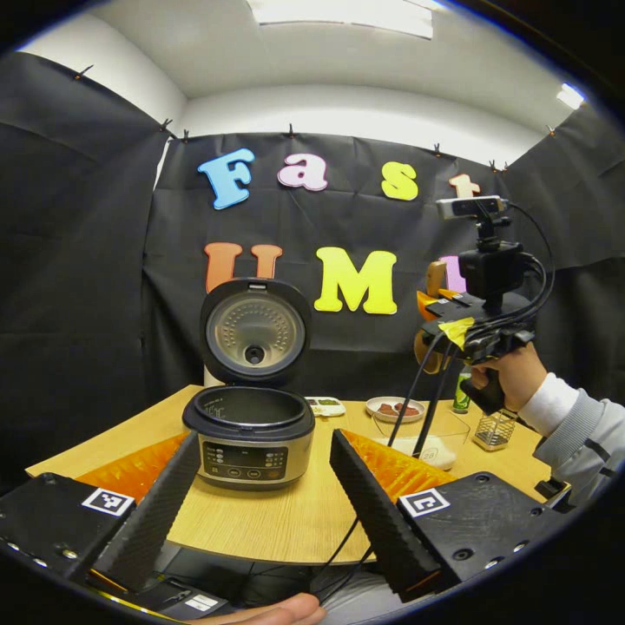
Which one is closer up, the lid at pixel [253, 309] or the rice cooker?
rice cooker
i wonder if the lid at pixel [253, 309] is wider than 50 cm
Answer yes or no.
no
